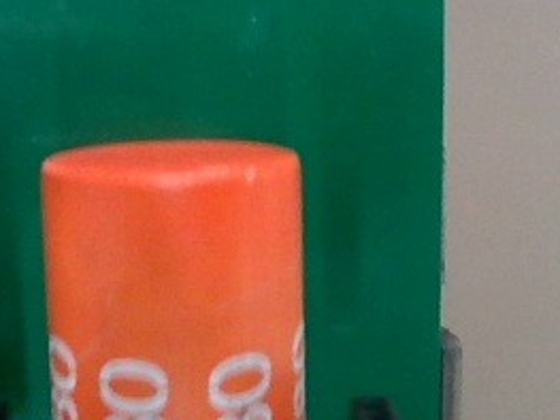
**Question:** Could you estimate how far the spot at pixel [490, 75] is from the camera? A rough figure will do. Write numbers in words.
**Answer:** twenty-seven centimetres

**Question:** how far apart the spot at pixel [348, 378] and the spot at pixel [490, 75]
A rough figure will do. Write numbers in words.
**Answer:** twelve centimetres

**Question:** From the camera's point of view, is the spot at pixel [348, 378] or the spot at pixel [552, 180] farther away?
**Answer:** the spot at pixel [552, 180]

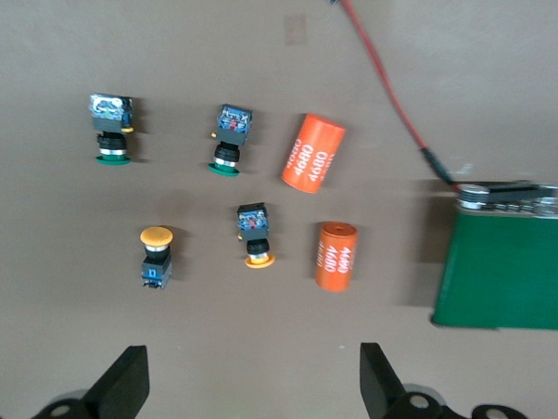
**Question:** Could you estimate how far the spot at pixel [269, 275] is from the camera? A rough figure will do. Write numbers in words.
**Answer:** fifty centimetres

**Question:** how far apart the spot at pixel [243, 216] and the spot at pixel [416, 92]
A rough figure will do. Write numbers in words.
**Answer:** twenty-five centimetres

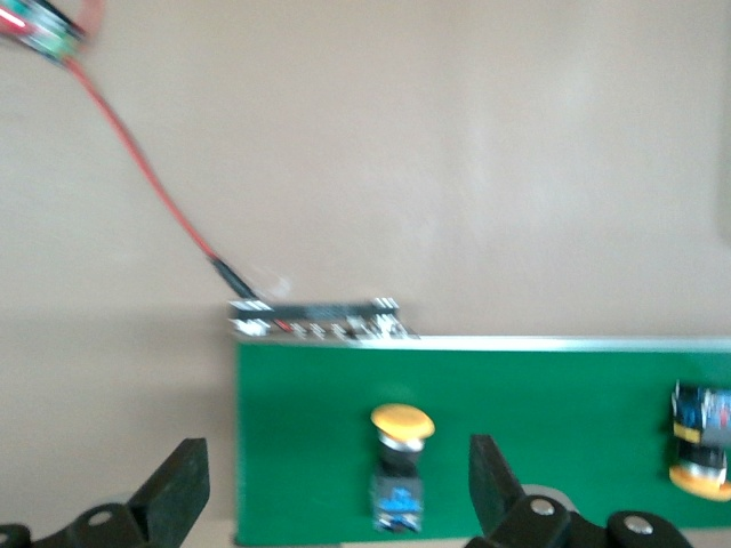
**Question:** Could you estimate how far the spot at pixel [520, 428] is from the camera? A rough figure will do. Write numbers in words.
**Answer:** thirty-three centimetres

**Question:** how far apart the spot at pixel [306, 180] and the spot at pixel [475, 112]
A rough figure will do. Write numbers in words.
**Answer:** sixteen centimetres

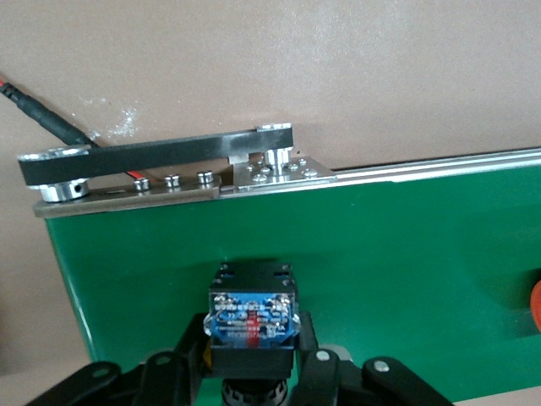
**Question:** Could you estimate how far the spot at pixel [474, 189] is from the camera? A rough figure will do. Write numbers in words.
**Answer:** sixteen centimetres

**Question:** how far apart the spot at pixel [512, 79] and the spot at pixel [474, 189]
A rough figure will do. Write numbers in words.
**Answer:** eleven centimetres

